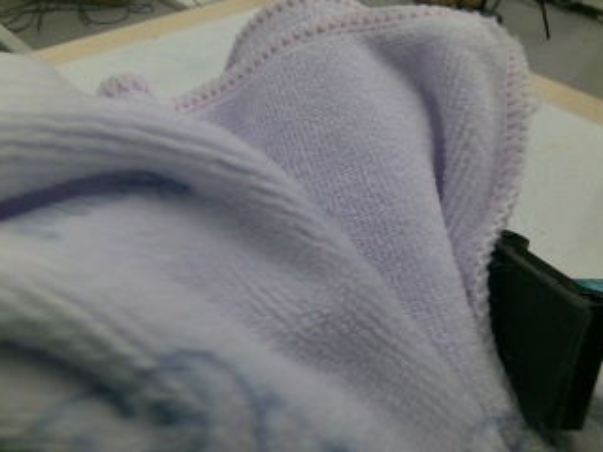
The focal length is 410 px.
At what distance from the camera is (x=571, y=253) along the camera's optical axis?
0.24 m

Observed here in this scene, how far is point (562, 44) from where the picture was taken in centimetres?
228.5

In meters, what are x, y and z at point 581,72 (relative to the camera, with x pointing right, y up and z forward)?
(1.342, 0.740, 2.050)

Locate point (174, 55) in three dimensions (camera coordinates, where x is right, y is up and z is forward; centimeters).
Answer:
(-10.6, 14.2, 33.3)

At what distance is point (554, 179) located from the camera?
28.9 cm

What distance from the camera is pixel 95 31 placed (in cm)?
167.9

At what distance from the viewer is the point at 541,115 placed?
0.35 metres

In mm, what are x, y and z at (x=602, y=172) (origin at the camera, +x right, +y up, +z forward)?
(213, 38, 304)

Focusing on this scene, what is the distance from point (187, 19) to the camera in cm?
40.3

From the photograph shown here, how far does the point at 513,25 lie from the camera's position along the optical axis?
2.38 m

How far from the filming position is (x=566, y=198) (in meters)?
0.28

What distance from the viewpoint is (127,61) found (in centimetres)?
31.6
